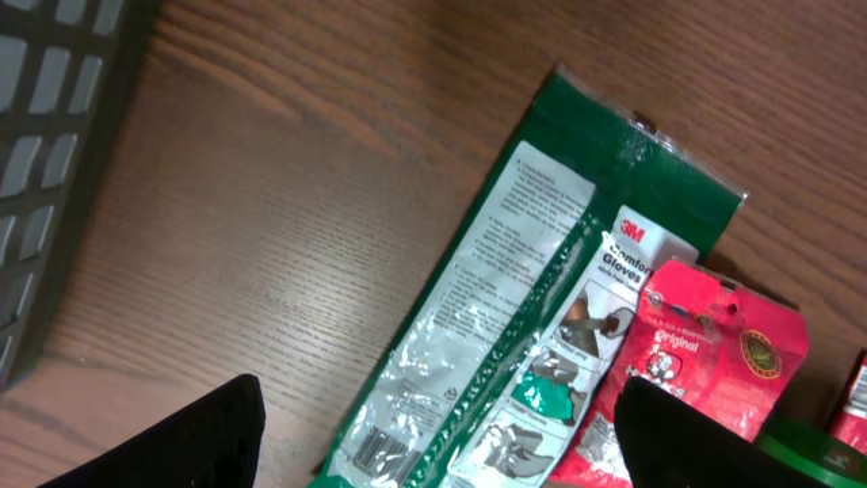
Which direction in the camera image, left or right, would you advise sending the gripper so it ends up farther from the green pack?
left
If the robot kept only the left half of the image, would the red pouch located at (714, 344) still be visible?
no
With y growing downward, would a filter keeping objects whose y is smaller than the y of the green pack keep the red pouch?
no
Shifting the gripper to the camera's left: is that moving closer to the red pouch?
no
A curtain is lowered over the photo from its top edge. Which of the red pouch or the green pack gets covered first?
the green pack
